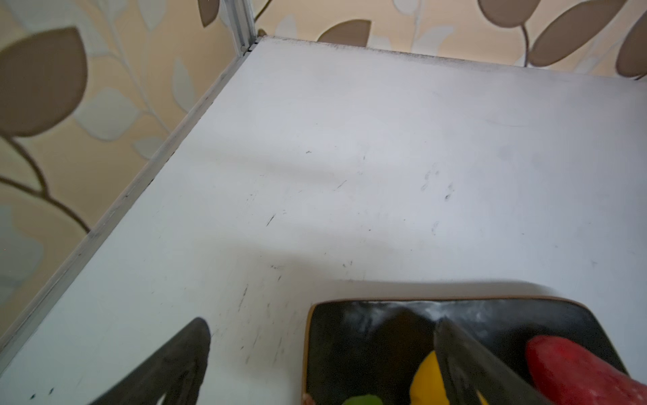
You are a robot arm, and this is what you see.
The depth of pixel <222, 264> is 0.201 meters.
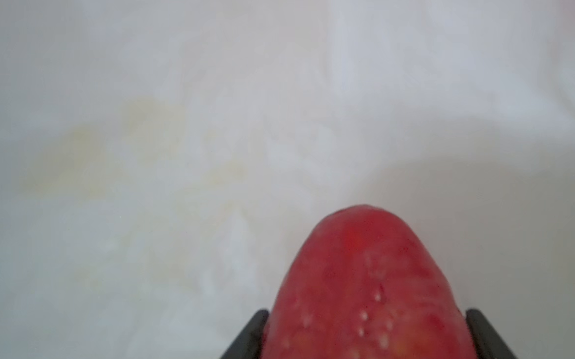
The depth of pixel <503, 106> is 0.111 meters.
